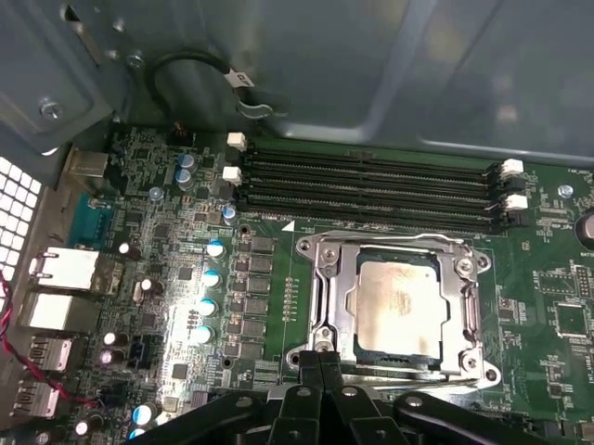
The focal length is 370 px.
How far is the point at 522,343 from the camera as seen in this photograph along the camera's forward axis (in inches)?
7.15

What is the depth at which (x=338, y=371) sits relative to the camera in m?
0.133

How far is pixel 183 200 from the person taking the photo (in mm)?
197

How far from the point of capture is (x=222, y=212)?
19.5 cm

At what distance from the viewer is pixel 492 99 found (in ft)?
0.560

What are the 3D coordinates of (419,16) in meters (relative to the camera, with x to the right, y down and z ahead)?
(0.045, -0.077, 0.133)

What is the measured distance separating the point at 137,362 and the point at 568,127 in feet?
0.777

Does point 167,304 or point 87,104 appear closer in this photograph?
point 87,104

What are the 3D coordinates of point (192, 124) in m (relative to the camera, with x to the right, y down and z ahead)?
(-0.057, -0.057, 0.207)

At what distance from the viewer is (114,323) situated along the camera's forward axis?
17.6cm

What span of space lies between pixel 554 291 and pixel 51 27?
247mm

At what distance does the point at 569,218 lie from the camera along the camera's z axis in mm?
204

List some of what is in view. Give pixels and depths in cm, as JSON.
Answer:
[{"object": "cpu cover", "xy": [327, 306], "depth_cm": 17.9}]

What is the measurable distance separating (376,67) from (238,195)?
0.088 metres

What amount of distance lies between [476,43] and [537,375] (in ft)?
0.510

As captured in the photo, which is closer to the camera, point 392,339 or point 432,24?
point 432,24

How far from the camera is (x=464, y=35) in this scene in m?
0.138
